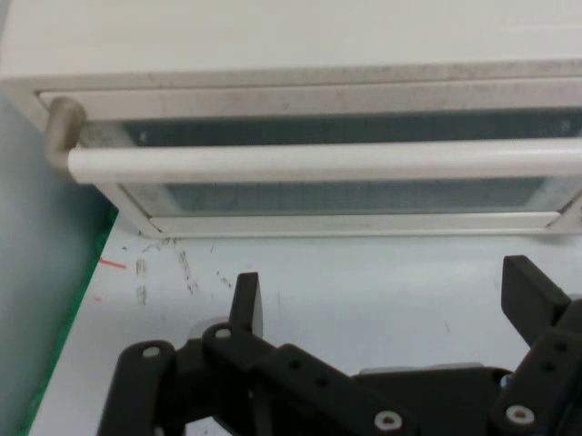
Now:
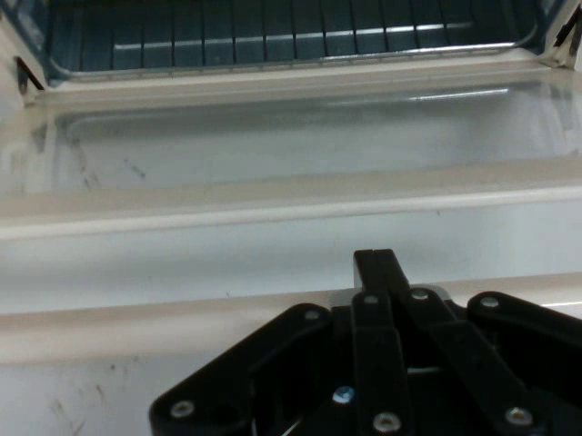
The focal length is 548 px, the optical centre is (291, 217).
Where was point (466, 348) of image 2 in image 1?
on the gripper
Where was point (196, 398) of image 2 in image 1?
on the gripper
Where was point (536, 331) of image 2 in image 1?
out of view
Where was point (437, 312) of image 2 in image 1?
on the gripper
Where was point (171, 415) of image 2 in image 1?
on the gripper
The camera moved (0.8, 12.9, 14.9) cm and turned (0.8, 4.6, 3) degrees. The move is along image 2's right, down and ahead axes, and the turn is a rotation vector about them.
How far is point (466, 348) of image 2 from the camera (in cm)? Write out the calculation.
Same point in image 1: it moves with the camera, so can't triangulate
Estimated depth ≈ 11.4 cm
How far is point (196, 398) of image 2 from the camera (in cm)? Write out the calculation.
Same point in image 1: it moves with the camera, so can't triangulate
Estimated depth ≈ 10.8 cm
